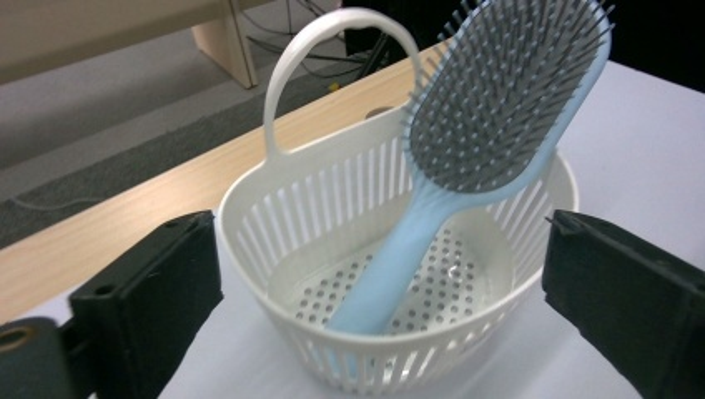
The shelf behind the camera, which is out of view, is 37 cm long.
Operator: How much extra distance from the camera does the spot at [300, 103] have compared with the spot at [517, 291], in m? Reply in plain English.
Robot: Taking the spot at [517, 291] as the reference, the spot at [300, 103] is farther away by 1.459 m.
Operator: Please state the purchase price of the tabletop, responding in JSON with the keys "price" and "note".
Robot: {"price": null, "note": "The purchase price cannot be determined from the photo."}
Operator: Is the tall loop handle at [341, 50] in front of the spot at [685, 142], as seen from the camera?
Robot: no
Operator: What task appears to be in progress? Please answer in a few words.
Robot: Handling a hairbrush and a basket.
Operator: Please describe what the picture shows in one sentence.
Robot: A light blue hairbrush with a grey bristle pad rests in a white slotted plastic basket on a white surface, with black gripper jaws on either side.
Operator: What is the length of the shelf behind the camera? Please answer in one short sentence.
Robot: The shelf behind the camera is 37 cm long.
Operator: The spot at [537, 211] is how far from the camera, in m? Reply in plain English.
Robot: From where the picture was taken, the spot at [537, 211] is about 0.188 m away.
